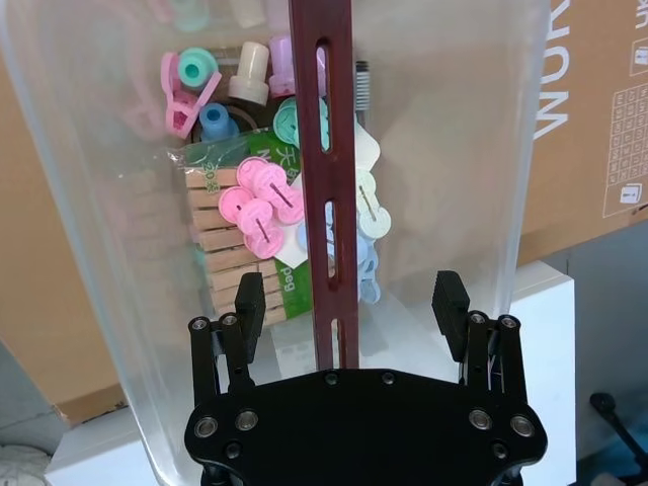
Measured from the camera, the surface at column 546, row 225 is 39.0cm away.
The distance from the surface at column 454, row 394 to the surface at column 367, row 20 is 24.6cm.
Between the surface at column 316, row 193 and the surface at column 367, row 52, the lens is nearest to the surface at column 316, row 193.
The camera sees the surface at column 454, row 394 at a depth of 11.6cm.
Measured from the camera, the farther of the surface at column 631, row 372 and the surface at column 363, row 255 is the surface at column 631, row 372.
The depth of the surface at column 367, row 20 is 26.6cm.
